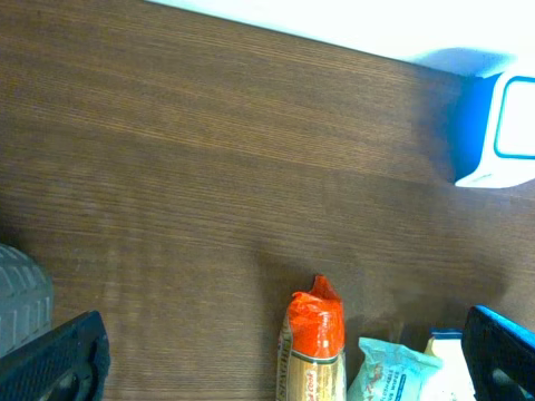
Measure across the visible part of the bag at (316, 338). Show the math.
Physical size ≈ 6.1 cm
Endpoints: (280, 338), (343, 338)
Size in pixels = 343 - 280 = 63 px
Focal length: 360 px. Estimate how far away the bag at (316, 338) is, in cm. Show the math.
Depth = focal length * physical size / size in pixels = 360 * 6.1 / 63 = 34.9 cm
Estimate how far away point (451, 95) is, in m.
0.466
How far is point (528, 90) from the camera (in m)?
0.383
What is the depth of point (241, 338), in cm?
37.5
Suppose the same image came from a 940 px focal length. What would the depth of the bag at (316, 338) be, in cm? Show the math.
Depth = focal length * physical size / size in pixels = 940 * 6.1 / 63 = 91.0 cm
